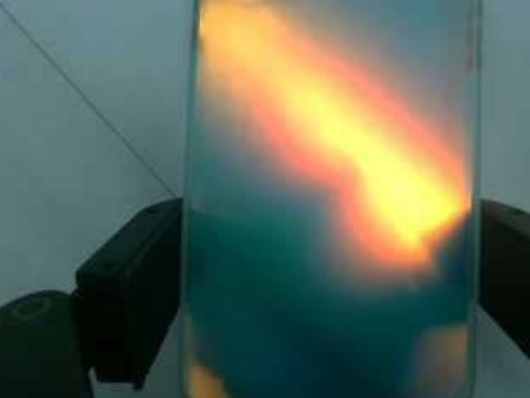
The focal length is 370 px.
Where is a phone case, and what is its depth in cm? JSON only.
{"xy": [331, 227], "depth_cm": 8.2}
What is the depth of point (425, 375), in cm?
8.0
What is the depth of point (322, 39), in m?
0.085
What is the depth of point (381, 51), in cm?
8.5
